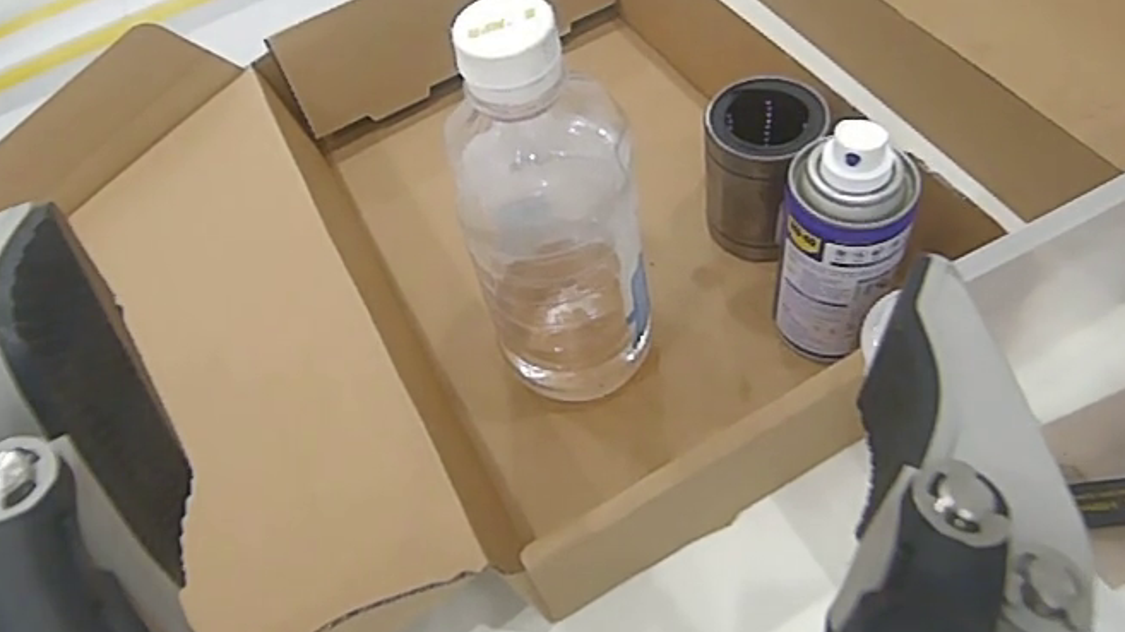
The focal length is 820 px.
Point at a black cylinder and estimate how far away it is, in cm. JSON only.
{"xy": [762, 122], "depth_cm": 36.3}
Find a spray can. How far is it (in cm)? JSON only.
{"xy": [855, 190], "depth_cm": 27.5}
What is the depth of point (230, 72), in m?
0.449
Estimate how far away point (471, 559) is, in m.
0.257
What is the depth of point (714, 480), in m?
0.276
